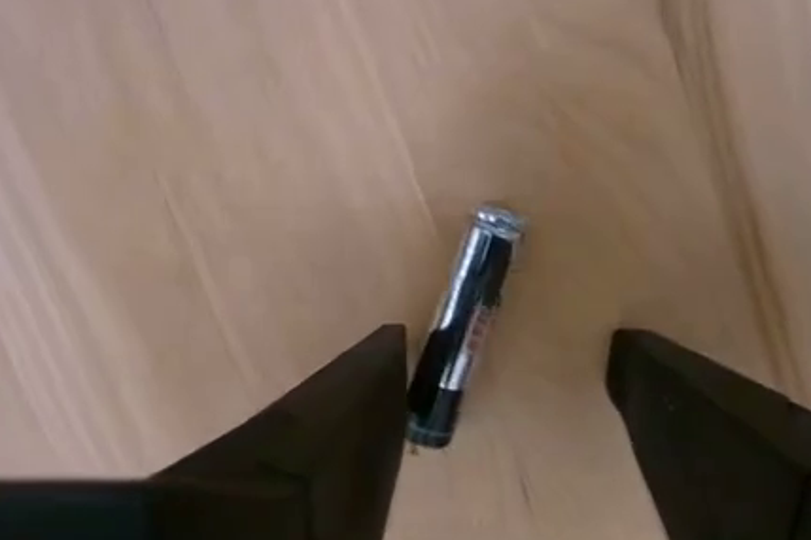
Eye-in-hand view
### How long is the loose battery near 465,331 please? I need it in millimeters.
43 millimeters

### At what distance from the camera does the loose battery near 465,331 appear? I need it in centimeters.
10.1 centimeters

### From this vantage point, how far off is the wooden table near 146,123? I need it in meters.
0.106 meters

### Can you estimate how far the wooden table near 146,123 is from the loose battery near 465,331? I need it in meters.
0.066 meters

